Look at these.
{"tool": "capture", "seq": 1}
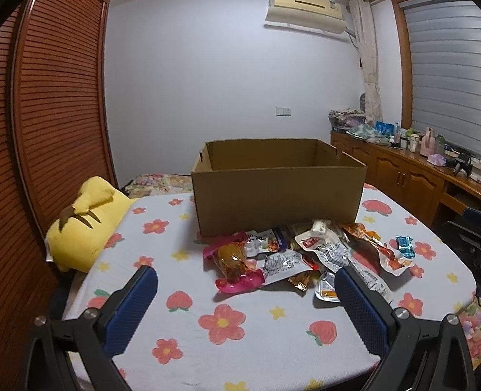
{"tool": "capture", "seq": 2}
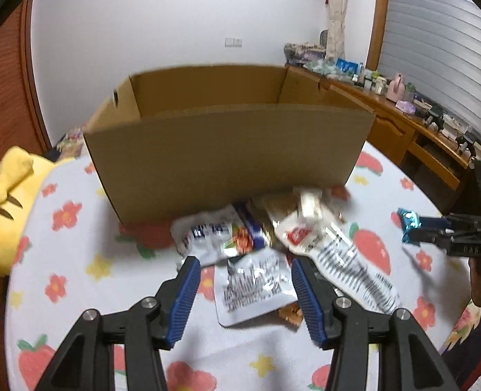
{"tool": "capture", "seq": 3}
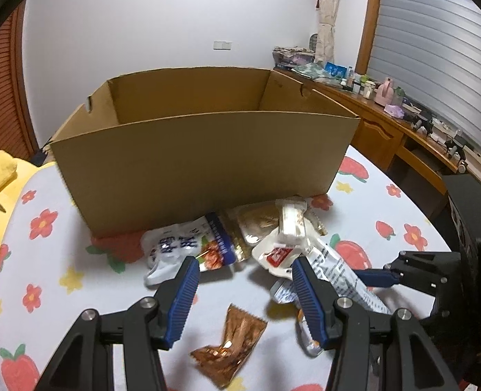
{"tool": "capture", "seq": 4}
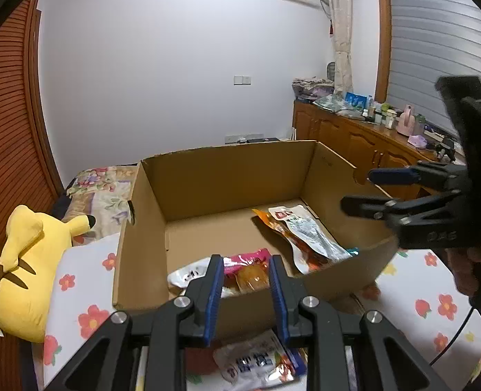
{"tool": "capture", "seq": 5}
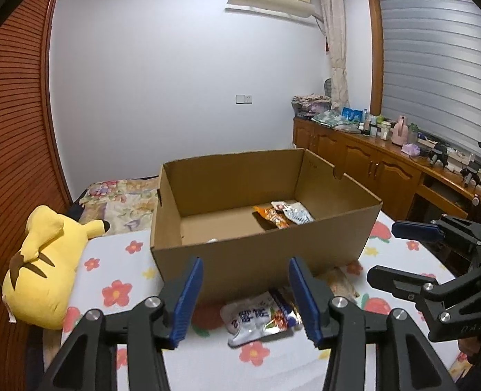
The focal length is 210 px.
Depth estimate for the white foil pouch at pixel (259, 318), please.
Close to 22.2 centimetres.

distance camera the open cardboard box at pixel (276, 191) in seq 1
Approximately 33.5 centimetres.

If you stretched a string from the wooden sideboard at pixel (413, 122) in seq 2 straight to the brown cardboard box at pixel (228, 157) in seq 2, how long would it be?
Close to 129.1 centimetres.

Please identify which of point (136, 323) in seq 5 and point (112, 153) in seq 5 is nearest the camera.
Should be point (136, 323) in seq 5.

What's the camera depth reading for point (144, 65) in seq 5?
That's 150.0 centimetres.

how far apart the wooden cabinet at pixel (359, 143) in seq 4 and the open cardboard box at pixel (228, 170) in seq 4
141.7 centimetres

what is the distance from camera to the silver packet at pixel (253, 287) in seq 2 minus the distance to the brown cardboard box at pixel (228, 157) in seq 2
-3.4 centimetres.

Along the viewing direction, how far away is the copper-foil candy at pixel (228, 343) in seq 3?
12.1 centimetres.

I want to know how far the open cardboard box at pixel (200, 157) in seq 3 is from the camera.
Roughly 17.2 centimetres from the viewpoint.

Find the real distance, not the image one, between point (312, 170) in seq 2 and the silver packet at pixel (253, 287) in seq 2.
Best guess: 15.2 centimetres.

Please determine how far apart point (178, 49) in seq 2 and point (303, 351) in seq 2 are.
Somewhere around 208.8 centimetres.

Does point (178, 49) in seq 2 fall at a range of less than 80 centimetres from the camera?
no

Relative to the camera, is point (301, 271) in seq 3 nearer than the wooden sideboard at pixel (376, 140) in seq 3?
yes

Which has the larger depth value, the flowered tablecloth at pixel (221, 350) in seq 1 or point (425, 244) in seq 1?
Point (425, 244) in seq 1, by depth.

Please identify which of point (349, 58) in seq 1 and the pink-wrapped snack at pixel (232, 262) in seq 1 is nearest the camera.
The nearer one is the pink-wrapped snack at pixel (232, 262) in seq 1.

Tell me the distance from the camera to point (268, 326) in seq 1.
Point (268, 326) in seq 1 sits about 20.4 centimetres away.

